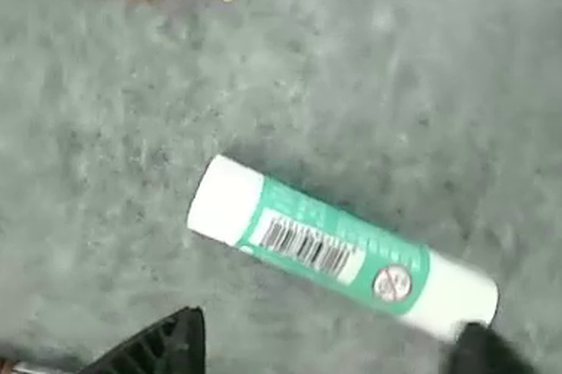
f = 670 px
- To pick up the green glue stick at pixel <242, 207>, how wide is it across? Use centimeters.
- 1.9 centimetres
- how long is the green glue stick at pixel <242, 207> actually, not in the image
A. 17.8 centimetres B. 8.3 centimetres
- B
